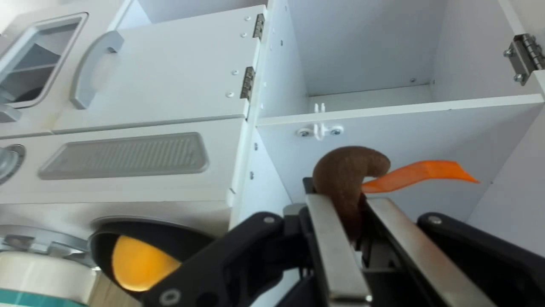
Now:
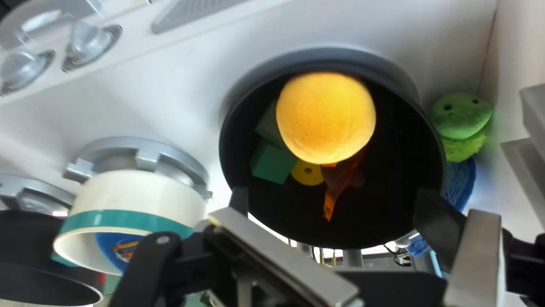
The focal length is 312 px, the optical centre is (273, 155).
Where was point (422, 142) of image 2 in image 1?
hidden
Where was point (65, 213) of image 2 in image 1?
out of view
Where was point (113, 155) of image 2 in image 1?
[17, 237]
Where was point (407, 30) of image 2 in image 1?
[192, 218]
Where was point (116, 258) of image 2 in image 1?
out of view
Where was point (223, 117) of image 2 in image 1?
[93, 228]
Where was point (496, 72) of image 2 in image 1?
hidden
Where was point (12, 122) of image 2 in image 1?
out of view
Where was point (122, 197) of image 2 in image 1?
[14, 279]
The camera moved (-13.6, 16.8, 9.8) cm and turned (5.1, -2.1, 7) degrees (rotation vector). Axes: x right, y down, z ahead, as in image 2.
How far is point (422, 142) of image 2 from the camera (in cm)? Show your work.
In image 1: hidden, so can't triangulate
Depth ~ 22.2 cm
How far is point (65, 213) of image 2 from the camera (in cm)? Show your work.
In image 1: out of view, so can't triangulate
Depth ~ 36.0 cm
